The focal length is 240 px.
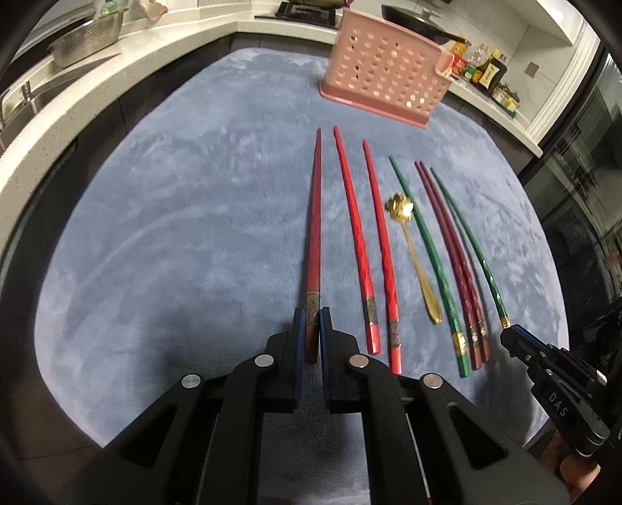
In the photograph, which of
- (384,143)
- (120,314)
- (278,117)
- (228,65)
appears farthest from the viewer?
(228,65)

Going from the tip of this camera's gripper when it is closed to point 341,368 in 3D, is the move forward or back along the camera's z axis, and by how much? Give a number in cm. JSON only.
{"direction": "back", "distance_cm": 5.8}

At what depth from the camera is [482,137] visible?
0.43 meters

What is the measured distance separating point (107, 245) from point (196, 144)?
0.426ft

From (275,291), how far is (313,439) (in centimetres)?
10.1

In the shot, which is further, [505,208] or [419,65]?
[505,208]

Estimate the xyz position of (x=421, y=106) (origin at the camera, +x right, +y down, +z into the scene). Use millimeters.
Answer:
(173, -230, 297)

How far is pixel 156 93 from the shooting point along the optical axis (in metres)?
0.29

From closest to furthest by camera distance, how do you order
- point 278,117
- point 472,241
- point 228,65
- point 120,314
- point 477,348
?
1. point 120,314
2. point 477,348
3. point 472,241
4. point 278,117
5. point 228,65

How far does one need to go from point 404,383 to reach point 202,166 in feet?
0.71

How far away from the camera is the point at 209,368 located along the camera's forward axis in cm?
12.1

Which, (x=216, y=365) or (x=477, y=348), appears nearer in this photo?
(x=216, y=365)

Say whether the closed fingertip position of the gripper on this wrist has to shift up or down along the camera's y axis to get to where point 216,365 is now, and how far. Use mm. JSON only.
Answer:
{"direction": "down", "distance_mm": 33}

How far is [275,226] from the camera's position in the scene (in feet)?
0.58

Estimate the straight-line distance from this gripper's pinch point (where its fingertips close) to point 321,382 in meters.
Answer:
0.04

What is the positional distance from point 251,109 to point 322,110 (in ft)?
0.31

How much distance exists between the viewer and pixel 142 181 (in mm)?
170

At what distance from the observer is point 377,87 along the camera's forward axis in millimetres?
275

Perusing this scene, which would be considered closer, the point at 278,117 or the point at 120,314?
the point at 120,314

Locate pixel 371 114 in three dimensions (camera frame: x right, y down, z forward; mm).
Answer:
(89, -204, 305)

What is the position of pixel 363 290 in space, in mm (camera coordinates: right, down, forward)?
(36, 27, 166)

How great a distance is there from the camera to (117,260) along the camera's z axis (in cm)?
13.4

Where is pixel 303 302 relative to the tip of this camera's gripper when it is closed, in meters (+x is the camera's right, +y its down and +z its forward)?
(-0.005, -0.002, 0.024)

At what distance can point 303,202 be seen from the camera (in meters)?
0.19

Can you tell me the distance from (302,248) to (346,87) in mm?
263

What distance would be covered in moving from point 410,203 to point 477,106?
796 mm

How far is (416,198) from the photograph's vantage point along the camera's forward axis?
0.23 meters
